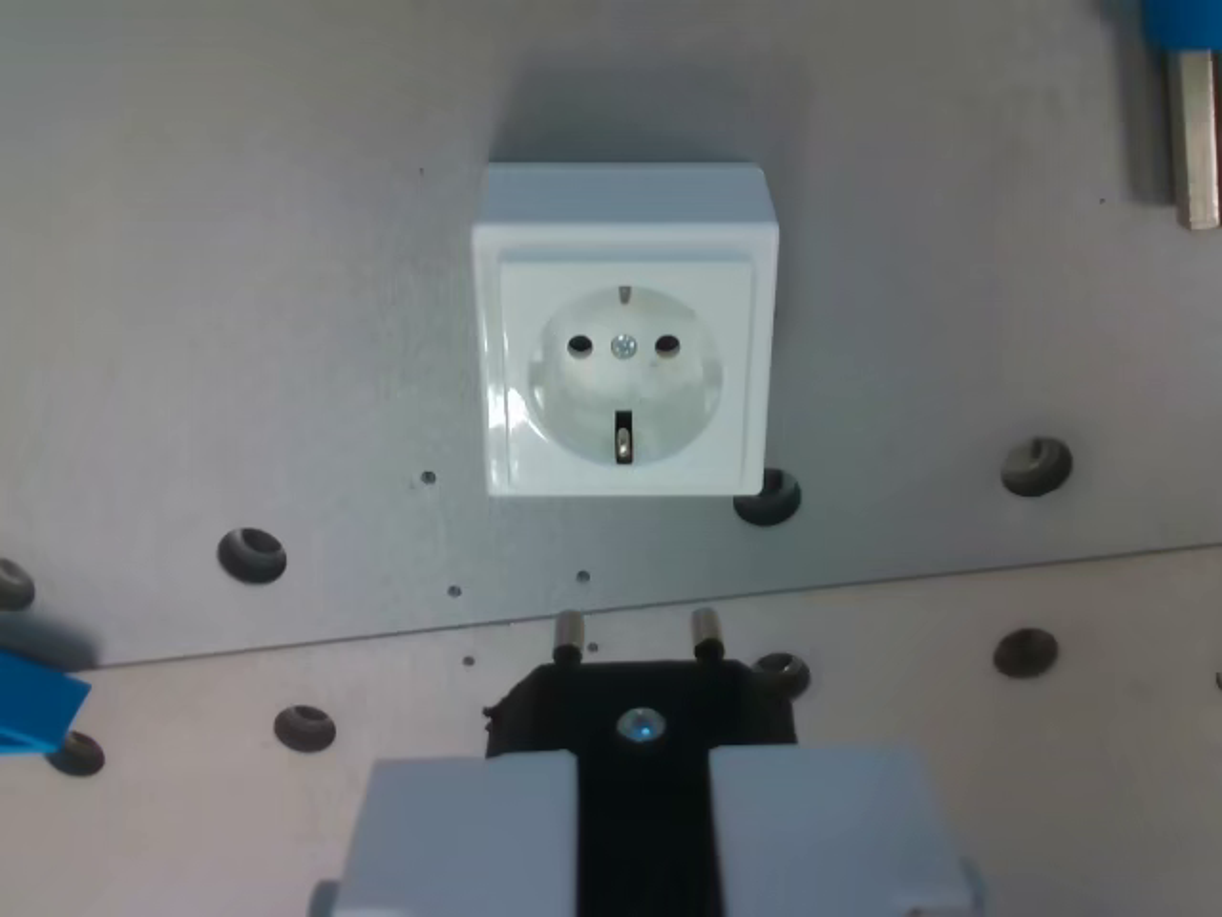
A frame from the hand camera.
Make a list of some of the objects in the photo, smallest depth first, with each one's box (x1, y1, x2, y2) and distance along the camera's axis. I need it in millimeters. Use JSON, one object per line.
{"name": "white power socket", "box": [474, 164, 779, 497], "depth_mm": 237}
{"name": "blue plastic object", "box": [0, 651, 92, 755], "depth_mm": 315}

